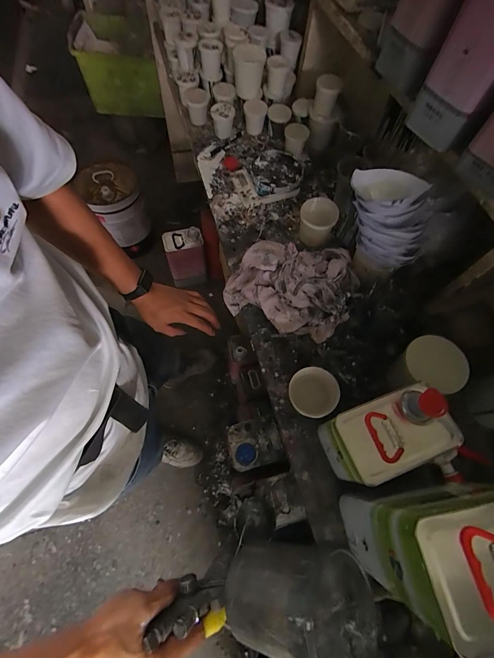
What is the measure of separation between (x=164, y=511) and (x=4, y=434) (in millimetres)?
1106

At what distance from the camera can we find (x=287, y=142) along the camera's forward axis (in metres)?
0.895

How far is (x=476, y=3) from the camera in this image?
418mm

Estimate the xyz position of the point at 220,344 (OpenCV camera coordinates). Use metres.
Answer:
(-0.124, 0.074, 1.410)

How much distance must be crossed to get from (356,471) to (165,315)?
0.418 meters

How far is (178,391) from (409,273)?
1003mm

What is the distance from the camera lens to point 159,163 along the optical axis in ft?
5.516

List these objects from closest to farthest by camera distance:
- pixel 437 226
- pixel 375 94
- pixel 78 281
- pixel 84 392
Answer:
pixel 84 392 → pixel 78 281 → pixel 437 226 → pixel 375 94

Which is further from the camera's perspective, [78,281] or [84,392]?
[78,281]

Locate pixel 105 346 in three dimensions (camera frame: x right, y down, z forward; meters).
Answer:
(-0.166, 0.020, 0.346)

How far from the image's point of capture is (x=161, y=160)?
166.9 centimetres

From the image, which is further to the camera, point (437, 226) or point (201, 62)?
point (201, 62)

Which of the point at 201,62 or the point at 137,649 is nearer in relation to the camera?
the point at 137,649

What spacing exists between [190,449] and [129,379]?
2.860 feet

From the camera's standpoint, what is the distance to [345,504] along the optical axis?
0.541m

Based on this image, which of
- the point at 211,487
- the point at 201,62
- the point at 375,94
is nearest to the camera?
the point at 375,94

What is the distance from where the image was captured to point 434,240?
667 millimetres

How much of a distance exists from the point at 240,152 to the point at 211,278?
2.065 feet

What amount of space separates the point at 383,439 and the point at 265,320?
0.347 meters

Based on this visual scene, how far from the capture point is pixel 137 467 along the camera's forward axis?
20.46 inches

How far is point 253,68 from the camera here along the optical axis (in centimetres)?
81.7

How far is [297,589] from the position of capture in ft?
0.836

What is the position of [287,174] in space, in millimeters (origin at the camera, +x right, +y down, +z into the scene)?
(114, -437, 834)
